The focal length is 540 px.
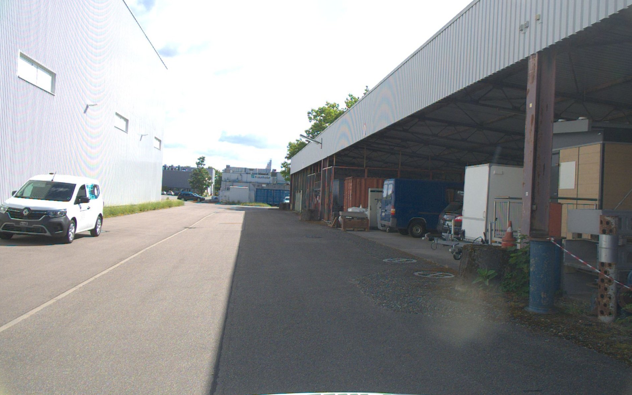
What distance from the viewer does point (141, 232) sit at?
2062 centimetres

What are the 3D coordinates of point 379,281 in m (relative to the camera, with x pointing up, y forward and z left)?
(-1.49, 9.98, -1.19)

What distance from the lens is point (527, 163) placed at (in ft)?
30.1

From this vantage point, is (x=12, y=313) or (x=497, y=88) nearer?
(x=12, y=313)

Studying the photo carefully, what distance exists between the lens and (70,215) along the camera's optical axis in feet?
48.1

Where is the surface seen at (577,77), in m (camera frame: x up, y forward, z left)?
(3.41, 15.93, -7.82)

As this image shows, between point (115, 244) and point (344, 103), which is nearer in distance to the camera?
point (115, 244)

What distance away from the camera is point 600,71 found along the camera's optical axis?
15.1 m

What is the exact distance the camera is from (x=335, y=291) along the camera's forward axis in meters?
8.85

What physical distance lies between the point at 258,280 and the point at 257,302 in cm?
213

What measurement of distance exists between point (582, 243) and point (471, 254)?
1.72 meters

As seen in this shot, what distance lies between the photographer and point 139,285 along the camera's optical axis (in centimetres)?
921

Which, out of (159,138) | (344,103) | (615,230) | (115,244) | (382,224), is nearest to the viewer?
(615,230)

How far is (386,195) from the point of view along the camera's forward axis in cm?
2316

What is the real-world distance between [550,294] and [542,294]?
1.29m

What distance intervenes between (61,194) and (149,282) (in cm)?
849

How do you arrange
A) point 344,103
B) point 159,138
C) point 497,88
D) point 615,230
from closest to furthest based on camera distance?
point 615,230, point 497,88, point 159,138, point 344,103

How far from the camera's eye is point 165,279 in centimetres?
986

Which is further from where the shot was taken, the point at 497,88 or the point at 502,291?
the point at 497,88

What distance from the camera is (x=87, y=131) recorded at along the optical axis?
31.9 meters

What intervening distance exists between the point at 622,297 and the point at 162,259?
9.72 m

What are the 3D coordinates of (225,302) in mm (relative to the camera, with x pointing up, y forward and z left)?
(-1429, 7704, 1290)

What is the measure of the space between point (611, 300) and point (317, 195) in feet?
108
